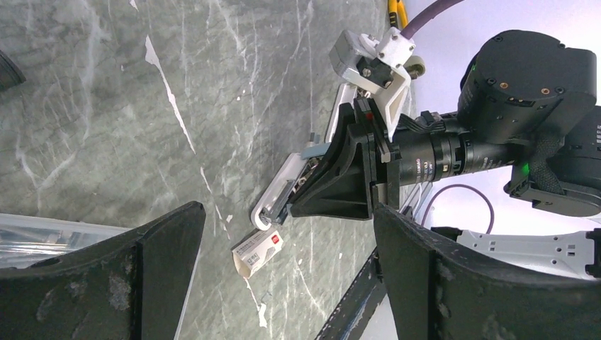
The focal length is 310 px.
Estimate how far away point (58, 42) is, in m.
0.19
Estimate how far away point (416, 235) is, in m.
0.10
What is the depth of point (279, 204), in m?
0.34
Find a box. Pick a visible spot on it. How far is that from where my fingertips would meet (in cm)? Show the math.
Where the fingertips would meet: pixel (287, 207), depth ~ 14.9 cm
Box: pixel (259, 247), depth ~ 32.2 cm
Ahead = object depth - fingertip depth = 32.2 - 14.9 = 17.3 cm
Right of the fingertips ~ -3.6 cm
Down from the fingertips ~ 6.2 cm
Total distance = sqrt(ahead**2 + right**2 + down**2) = sqrt(17.3**2 + (-3.6)**2 + 6.2**2) = 18.7 cm
